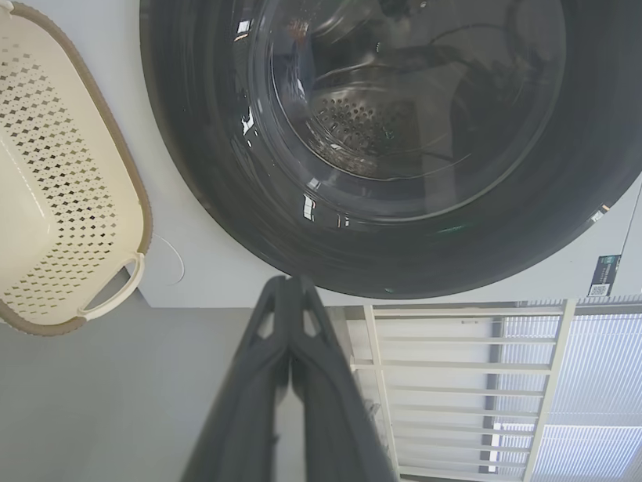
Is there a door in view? Yep
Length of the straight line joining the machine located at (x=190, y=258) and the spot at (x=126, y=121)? Best guess: 20.1 centimeters.
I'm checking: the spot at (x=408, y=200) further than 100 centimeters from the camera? Nope
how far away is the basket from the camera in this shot I'd estimate 41.9 centimeters.
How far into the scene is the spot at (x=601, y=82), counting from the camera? It's 31.3 centimeters away.
